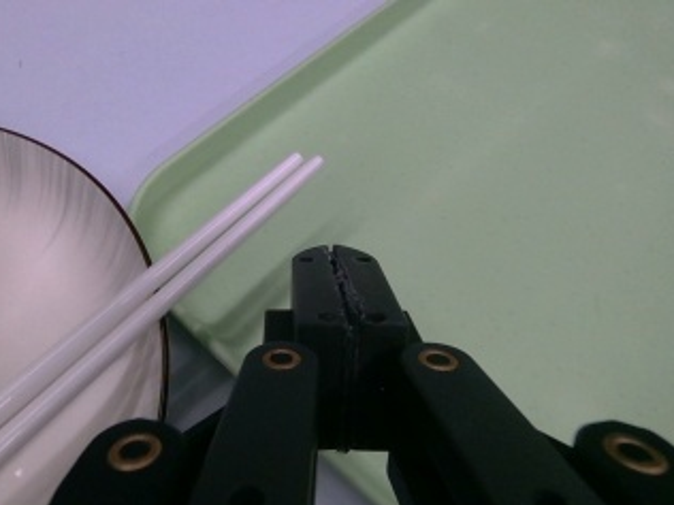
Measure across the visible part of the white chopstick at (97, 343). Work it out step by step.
True span ~ 1.3 cm
Endpoints: (83, 326), (110, 360)
Apparent span = sqrt((110 - 83)**2 + (360 - 326)**2) = 43 px
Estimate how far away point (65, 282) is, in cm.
14.5
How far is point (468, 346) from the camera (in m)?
0.15
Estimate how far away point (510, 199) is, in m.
0.18
